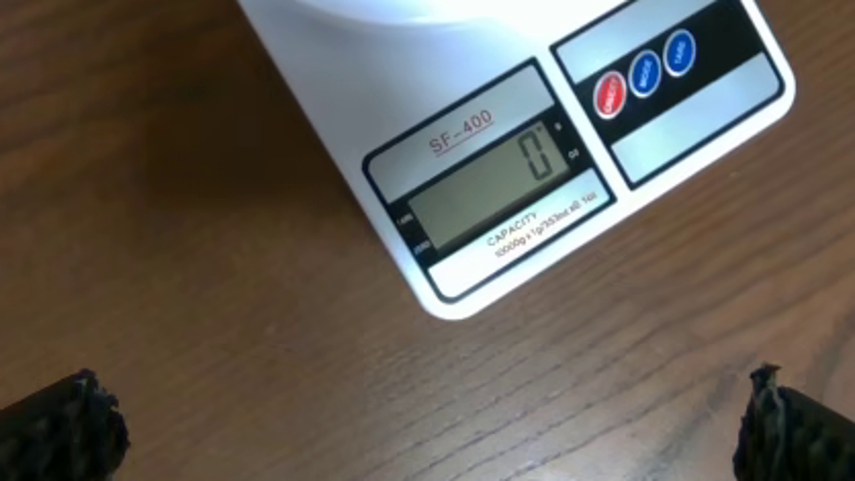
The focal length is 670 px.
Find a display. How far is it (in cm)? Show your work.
Pixel: (522, 166)
Edge pixels: (421, 225), (555, 147)
Apparent size = √((555 − 421)² + (225 − 147)²) = 155 px
Physical size ≈ 5.1 cm
Distance from the camera = focal length × physical size / apparent size = 670 × 5.1 / 155 = 22.0 cm
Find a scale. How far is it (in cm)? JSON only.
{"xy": [526, 82], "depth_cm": 21.7}
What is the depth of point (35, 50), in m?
0.231
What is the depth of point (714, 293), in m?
0.234
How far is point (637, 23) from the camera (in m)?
0.221
